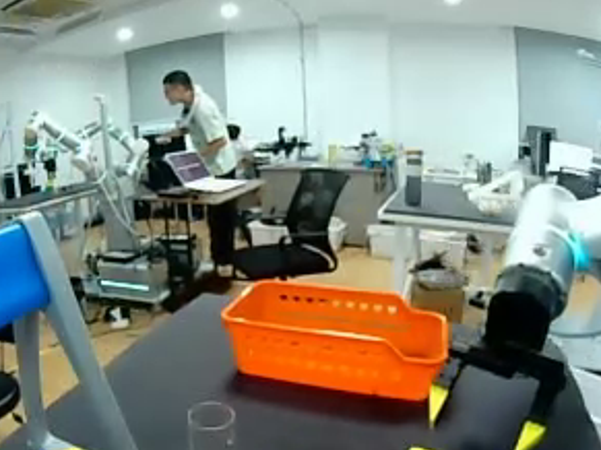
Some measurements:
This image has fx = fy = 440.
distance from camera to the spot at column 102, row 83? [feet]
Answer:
roughly 18.8 ft
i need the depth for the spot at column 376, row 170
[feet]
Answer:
roughly 12.8 ft
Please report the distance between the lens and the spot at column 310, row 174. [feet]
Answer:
roughly 8.4 ft
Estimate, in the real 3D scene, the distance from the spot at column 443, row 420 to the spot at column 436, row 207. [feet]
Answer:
roughly 5.0 ft
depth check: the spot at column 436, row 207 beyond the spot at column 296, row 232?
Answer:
no
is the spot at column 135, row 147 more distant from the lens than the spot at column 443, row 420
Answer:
yes
